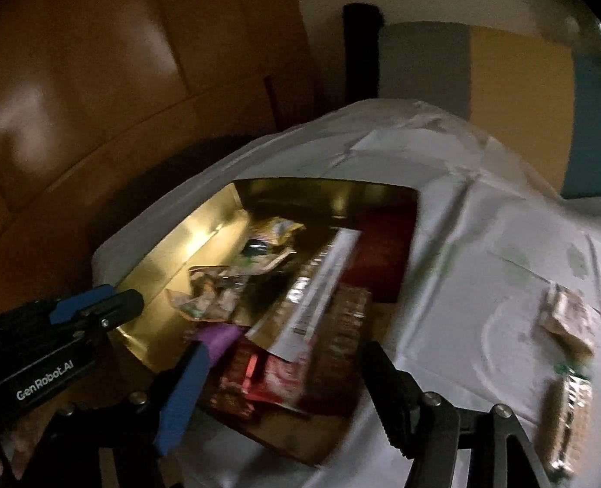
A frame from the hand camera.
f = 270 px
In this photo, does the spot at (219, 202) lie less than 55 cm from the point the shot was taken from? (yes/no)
yes
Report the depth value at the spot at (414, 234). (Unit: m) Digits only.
0.264
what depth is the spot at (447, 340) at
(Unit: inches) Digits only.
7.6
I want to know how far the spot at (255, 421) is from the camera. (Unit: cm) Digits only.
16.9
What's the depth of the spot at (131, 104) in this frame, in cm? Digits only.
68.2
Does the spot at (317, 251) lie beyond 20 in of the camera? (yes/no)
no
